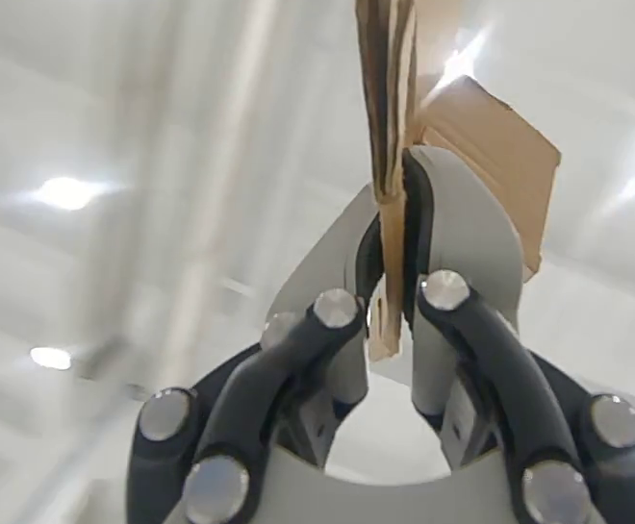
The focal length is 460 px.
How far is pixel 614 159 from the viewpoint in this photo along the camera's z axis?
3384mm

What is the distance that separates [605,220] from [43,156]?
5013mm

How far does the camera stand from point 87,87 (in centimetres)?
410.8

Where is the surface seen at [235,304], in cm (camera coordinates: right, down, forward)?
(-86.2, 45.1, 549.0)

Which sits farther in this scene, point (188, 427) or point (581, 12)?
point (581, 12)

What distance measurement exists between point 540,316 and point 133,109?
4.287 metres

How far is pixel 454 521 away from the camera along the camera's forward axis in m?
0.061

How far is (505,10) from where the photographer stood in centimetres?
343.9

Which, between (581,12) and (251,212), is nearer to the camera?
(581,12)

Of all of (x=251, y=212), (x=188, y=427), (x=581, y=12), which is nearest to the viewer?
(x=188, y=427)

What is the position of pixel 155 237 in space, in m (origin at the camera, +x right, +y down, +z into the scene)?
(-1.689, -0.275, 5.197)

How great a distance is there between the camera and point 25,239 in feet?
15.626

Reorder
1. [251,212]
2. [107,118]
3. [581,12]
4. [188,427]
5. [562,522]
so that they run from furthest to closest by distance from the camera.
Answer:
[251,212], [107,118], [581,12], [188,427], [562,522]

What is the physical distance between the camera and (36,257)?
16.069 feet

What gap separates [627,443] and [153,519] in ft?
0.224

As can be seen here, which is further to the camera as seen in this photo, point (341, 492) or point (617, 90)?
point (617, 90)

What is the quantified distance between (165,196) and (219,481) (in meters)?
5.141

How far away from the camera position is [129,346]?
585.4 cm

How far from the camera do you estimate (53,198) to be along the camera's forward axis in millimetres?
4615

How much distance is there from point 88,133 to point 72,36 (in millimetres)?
891

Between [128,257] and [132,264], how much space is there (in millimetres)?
111

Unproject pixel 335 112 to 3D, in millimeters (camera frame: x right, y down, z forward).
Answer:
(204, -1405, 4223)

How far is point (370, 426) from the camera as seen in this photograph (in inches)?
194.90
